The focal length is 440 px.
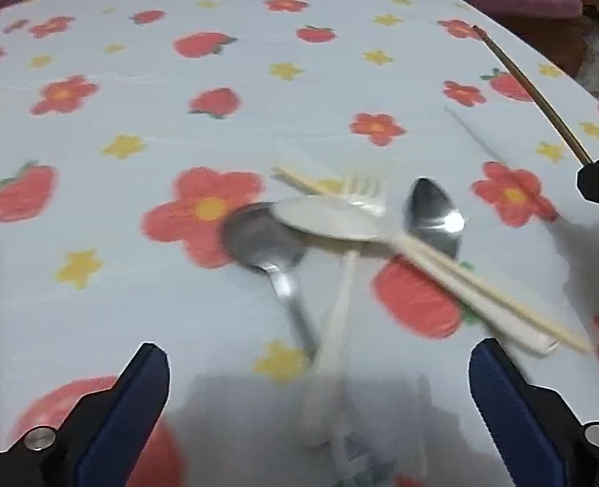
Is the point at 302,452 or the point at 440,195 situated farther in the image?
the point at 440,195

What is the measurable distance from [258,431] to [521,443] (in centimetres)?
10.8

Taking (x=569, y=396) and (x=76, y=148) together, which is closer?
(x=569, y=396)

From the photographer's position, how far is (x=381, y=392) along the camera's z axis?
17.2 centimetres

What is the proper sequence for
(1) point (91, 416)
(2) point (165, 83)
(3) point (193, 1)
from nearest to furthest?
(1) point (91, 416) → (2) point (165, 83) → (3) point (193, 1)

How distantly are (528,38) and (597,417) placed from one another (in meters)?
0.999

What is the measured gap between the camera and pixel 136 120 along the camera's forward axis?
0.277m

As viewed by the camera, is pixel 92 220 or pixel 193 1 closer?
pixel 92 220

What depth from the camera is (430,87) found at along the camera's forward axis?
31.5 centimetres

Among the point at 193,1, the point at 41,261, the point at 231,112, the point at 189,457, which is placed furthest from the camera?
the point at 193,1

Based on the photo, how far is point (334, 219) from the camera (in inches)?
8.07

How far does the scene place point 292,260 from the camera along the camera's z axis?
20.5 centimetres

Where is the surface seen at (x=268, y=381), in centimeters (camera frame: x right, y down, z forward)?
(-1.3, 5.6, 17.4)

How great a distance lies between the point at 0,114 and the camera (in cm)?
28.3

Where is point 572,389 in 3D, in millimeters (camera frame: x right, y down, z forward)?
(126, 70, 170)

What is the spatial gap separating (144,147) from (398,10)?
1.029ft

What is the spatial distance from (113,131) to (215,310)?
6.09 inches

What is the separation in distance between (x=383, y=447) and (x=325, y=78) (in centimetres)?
25.7

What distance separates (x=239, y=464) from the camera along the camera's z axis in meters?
0.152

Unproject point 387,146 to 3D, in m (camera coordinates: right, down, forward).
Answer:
(0.055, -0.060, 0.267)

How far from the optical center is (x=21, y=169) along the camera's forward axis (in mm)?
245

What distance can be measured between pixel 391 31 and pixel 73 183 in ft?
1.004

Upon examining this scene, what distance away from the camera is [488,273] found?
0.211 meters
